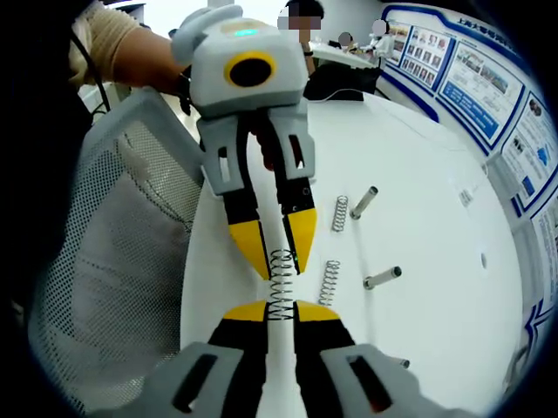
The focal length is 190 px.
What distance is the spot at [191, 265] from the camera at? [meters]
0.188 m
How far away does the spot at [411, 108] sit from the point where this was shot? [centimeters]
204.4 cm
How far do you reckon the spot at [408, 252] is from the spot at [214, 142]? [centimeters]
27.6 cm
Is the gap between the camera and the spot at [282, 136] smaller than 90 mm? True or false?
False
